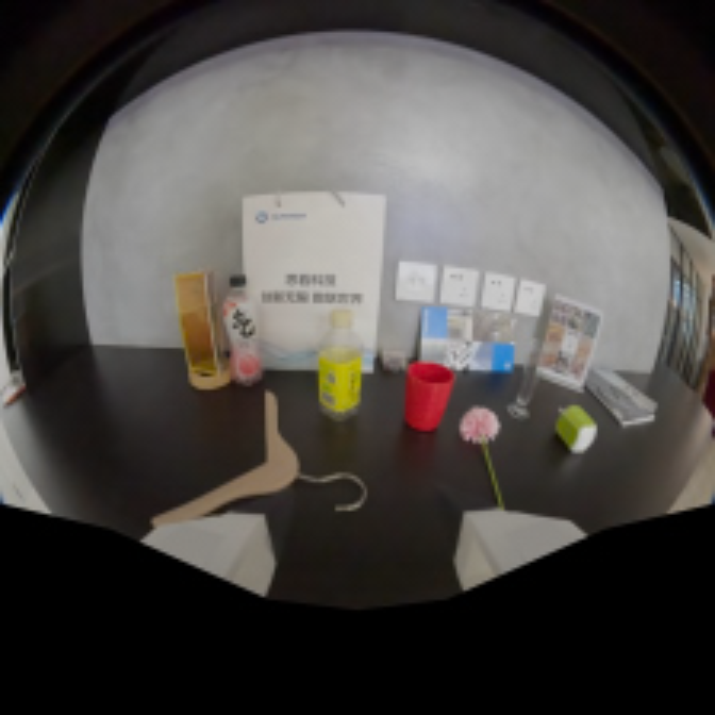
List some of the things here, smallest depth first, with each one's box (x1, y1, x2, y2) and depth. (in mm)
- wooden clothes hanger: [153, 393, 367, 527], 333 mm
- red cup: [405, 361, 453, 431], 379 mm
- clear plastic bottle: [319, 310, 364, 421], 388 mm
- pink flower: [460, 409, 501, 444], 392 mm
- clear glass vase: [508, 338, 543, 418], 423 mm
- gold trophy: [176, 271, 230, 389], 438 mm
- clear plastic bottle: [223, 275, 262, 386], 453 mm
- white paper bag: [243, 192, 386, 373], 465 mm
- framed picture: [539, 294, 603, 393], 536 mm
- white wall socket: [396, 262, 437, 303], 576 mm
- white wall socket: [482, 275, 517, 313], 579 mm
- white wall socket: [440, 265, 479, 306], 579 mm
- white wall socket: [514, 281, 546, 316], 581 mm
- blue and white box: [421, 306, 517, 373], 609 mm

